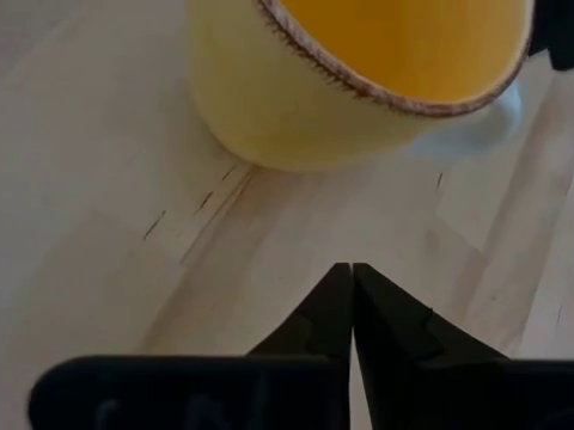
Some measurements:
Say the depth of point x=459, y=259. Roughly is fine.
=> Looks like 20cm.
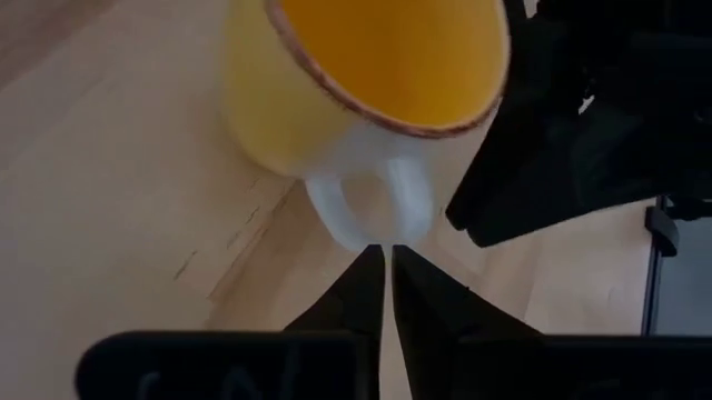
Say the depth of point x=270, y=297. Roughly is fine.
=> Looks like 16cm.
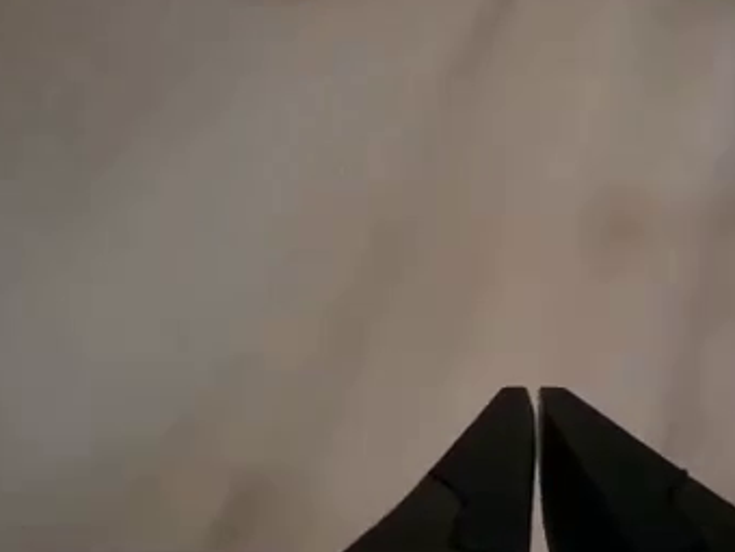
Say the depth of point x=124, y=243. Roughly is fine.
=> Looks like 15cm.
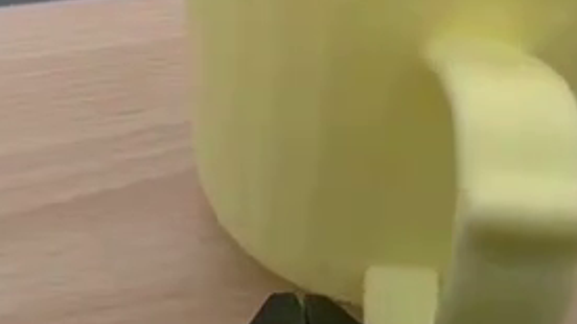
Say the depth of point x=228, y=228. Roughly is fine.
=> Looks like 15cm.
